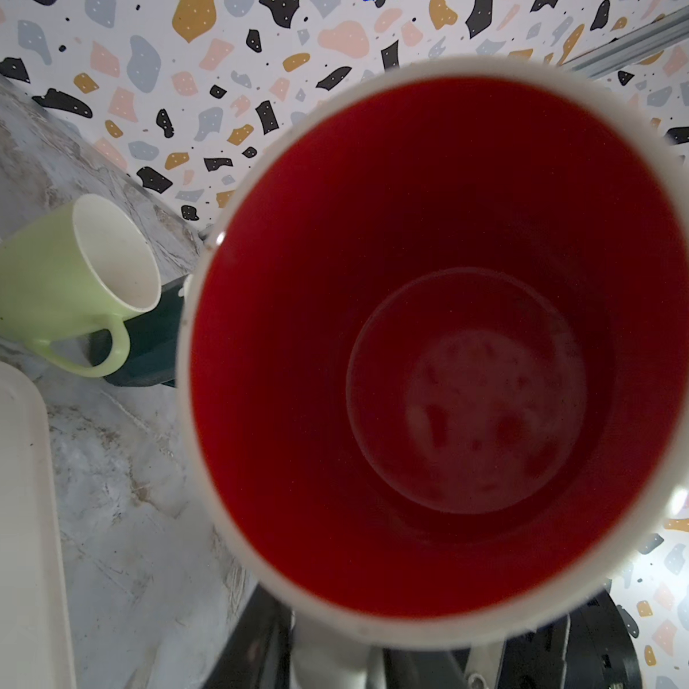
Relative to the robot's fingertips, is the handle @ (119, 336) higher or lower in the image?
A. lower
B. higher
B
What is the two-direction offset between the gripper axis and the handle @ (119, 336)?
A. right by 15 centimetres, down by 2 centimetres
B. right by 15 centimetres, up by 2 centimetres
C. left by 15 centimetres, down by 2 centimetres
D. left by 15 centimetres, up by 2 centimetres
C
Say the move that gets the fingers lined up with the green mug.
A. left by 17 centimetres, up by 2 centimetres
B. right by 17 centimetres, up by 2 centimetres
A
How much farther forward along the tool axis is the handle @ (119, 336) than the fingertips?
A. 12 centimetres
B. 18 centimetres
B
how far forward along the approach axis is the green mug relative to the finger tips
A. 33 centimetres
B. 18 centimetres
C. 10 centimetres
B
